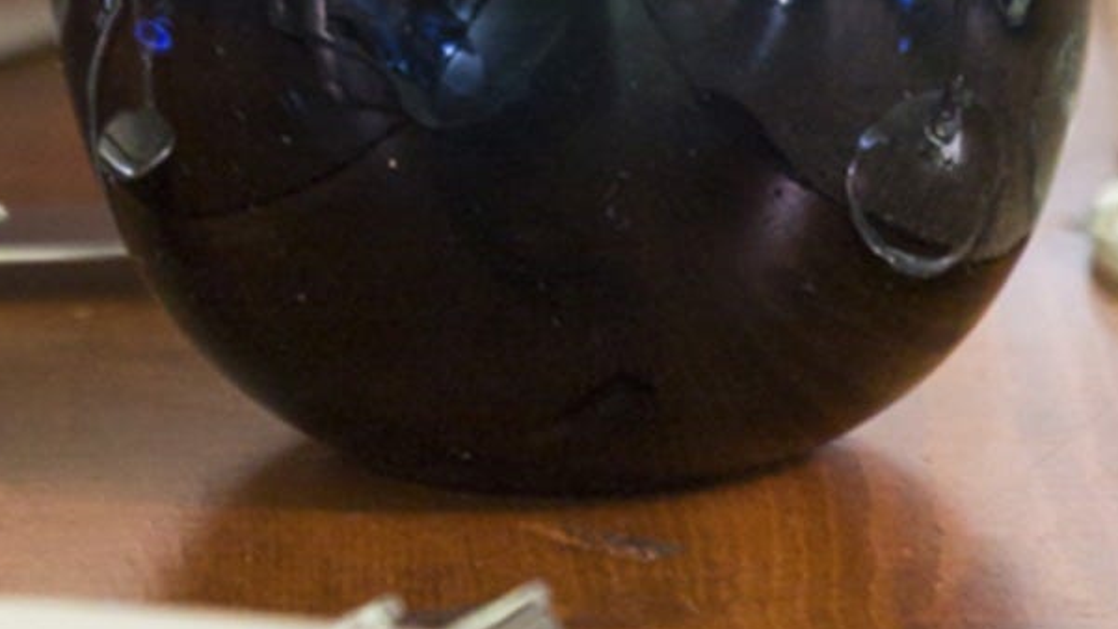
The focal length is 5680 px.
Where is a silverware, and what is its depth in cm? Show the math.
Position in the image: (471, 626)
Edge pixels: (333, 622), (559, 618)
Apparent size = sqrt((559 - 333)**2 + (622 - 618)**2) = 226 px
Real size ~ 1.8 cm
Depth = focal length * real size / apparent size = 5680 * 1.8 / 226 = 45.2 cm
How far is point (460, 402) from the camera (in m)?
0.491
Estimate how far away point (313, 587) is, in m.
0.487
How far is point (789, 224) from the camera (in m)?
0.482
